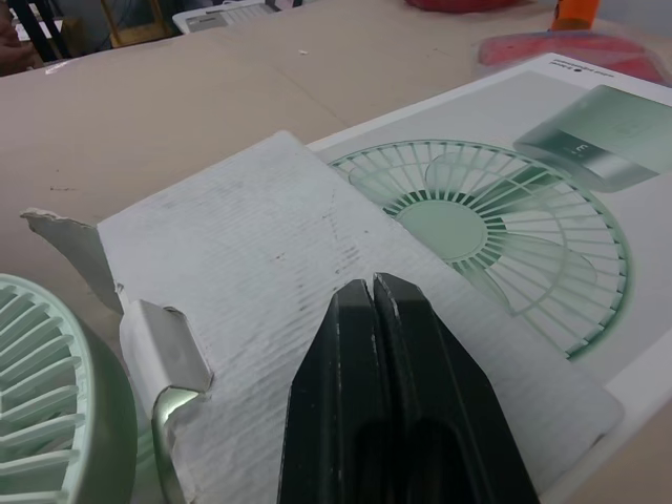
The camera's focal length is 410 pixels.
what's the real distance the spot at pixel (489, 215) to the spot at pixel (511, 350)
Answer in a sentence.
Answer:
The actual distance between the spot at pixel (489, 215) and the spot at pixel (511, 350) is close to 0.058 meters.
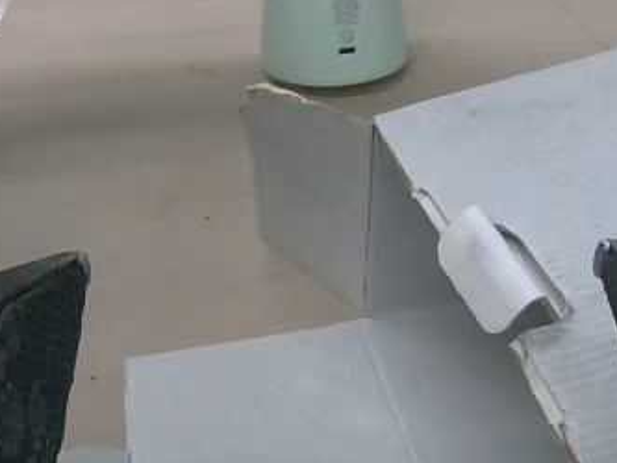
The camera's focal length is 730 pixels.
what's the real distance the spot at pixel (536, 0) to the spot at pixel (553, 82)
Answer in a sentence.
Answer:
The actual distance between the spot at pixel (536, 0) and the spot at pixel (553, 82) is close to 0.286 meters.
